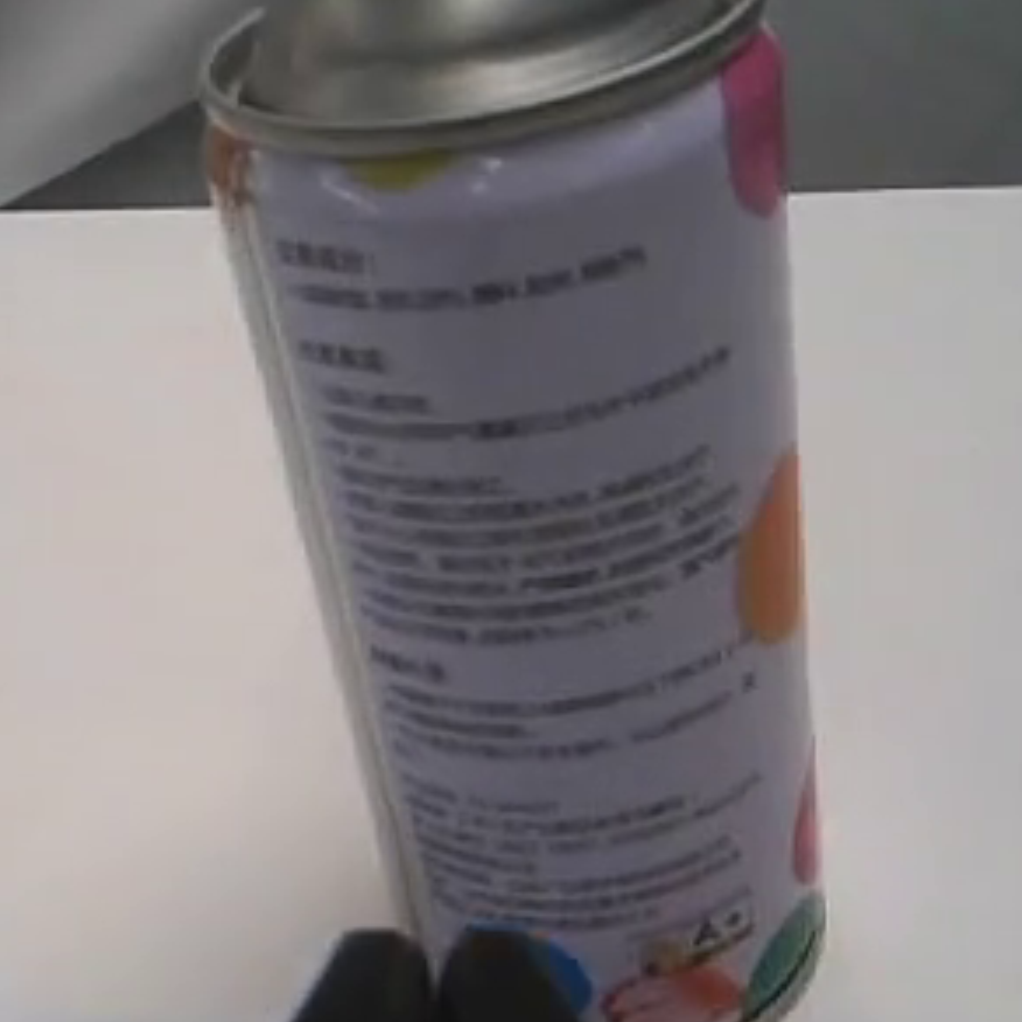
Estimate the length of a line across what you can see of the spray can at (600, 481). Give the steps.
Actual span ≈ 5.7 cm
Edges: (294, 497), (797, 472)
Apparent span = √((797 − 294)² + (497 − 472)²) = 504 px
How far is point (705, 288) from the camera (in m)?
0.171
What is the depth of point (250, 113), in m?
0.166
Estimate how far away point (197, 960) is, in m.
0.275
